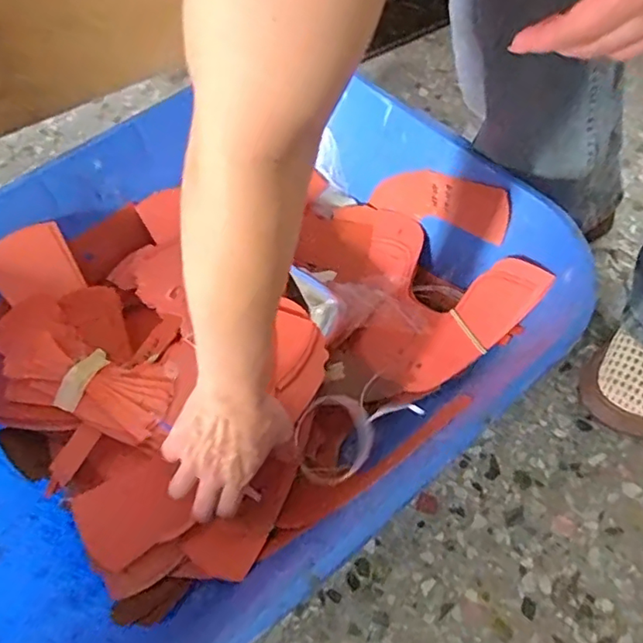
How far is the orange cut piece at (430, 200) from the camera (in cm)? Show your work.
Edge pixels: (377, 185), (507, 226)
Physical span: about 15.2 cm
Span in pixels = sqrt((507 - 377)^2 + (226 - 185)^2) = 136 px
Focal length: about 550 px
Depth = focal length * physical span / span in pixels = 550 * 15.2 / 136 = 61.5 cm
